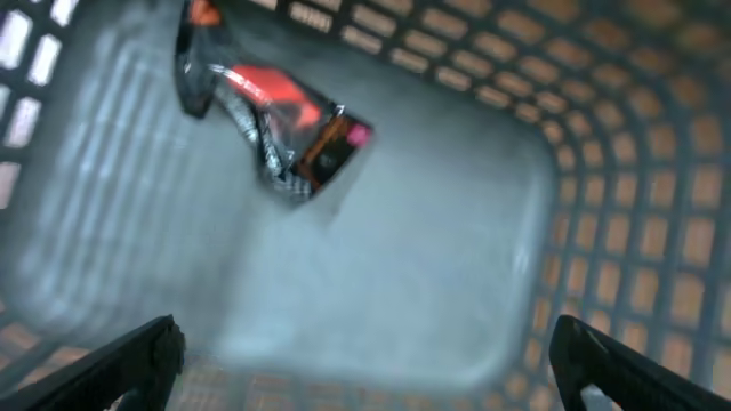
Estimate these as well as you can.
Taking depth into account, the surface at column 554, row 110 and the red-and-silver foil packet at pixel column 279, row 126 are 0.202 m apart.
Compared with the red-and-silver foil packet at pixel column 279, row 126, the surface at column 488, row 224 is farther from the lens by 0.073 m.
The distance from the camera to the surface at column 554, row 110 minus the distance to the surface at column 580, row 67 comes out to 0.049 m.
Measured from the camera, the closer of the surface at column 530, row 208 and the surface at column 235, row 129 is the surface at column 235, row 129.
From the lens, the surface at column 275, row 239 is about 0.255 m away.
